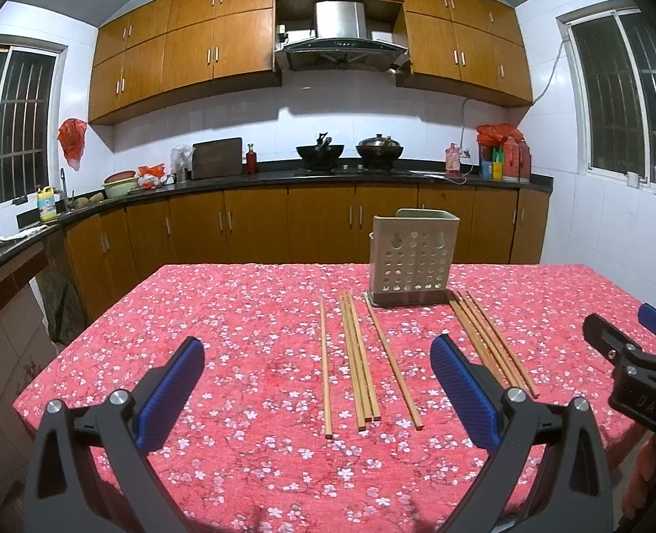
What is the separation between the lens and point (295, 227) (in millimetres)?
1524

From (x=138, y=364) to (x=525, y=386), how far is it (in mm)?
467

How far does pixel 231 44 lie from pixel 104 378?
1908mm

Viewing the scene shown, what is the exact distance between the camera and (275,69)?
139.6 centimetres

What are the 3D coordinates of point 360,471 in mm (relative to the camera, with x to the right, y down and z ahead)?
(28, 163, 171)

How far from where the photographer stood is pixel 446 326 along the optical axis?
1.166ft

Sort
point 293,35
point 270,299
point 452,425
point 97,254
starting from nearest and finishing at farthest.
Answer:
point 452,425 → point 270,299 → point 97,254 → point 293,35

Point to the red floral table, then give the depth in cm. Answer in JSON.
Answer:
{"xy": [241, 329], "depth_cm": 36.1}

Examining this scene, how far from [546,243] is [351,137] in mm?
1720

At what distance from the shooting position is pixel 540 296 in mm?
417

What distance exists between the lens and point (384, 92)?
1737 millimetres

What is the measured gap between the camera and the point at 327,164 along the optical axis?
1.607 meters

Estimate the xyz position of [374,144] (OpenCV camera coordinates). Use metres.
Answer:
(0.297, -0.762, 1.570)

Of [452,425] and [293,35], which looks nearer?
[452,425]

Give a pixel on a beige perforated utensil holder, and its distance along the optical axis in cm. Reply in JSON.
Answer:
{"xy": [413, 258], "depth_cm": 38.8}

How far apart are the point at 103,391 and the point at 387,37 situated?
2487mm

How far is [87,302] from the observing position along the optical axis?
1037mm

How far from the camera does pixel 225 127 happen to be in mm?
1781

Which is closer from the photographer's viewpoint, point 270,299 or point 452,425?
point 452,425
